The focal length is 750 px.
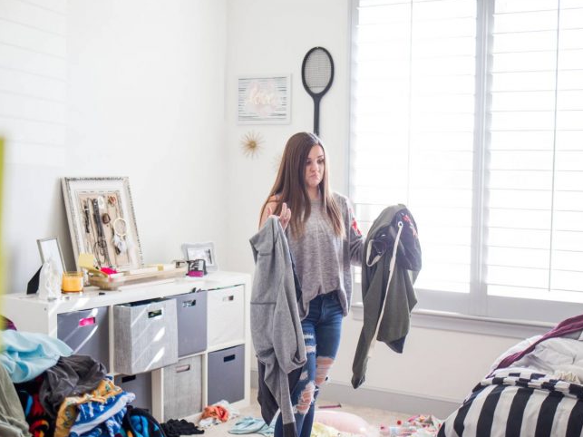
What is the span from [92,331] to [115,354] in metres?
0.19

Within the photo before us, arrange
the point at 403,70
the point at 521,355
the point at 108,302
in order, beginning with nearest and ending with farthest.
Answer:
the point at 521,355, the point at 108,302, the point at 403,70

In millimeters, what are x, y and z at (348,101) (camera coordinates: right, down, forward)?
(346, -708, 4562)

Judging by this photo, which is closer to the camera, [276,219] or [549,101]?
[276,219]

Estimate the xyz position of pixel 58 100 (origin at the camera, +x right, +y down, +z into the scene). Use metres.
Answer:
(-1.17, -0.59, 3.84)

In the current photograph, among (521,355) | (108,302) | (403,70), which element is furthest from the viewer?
(403,70)

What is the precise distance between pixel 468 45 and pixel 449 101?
1.03 ft

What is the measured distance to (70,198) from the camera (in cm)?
388

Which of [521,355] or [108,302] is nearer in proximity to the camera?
[521,355]

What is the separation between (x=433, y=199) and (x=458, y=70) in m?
0.73

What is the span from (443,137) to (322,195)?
1.33 meters

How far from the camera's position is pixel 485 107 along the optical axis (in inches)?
162

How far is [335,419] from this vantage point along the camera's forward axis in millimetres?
3781

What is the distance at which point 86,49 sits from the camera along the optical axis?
4.04 metres

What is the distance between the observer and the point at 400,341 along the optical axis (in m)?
3.26

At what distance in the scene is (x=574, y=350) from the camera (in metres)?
2.87

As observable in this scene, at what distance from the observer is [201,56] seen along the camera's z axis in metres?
4.88

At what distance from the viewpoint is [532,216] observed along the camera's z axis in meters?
4.00

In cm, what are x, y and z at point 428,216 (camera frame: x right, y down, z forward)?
(78, -1, 429)

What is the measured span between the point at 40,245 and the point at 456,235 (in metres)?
2.21

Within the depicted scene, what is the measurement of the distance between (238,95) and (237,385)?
1.89 metres

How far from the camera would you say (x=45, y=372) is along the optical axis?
2.39 metres

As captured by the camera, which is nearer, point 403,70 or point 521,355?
point 521,355
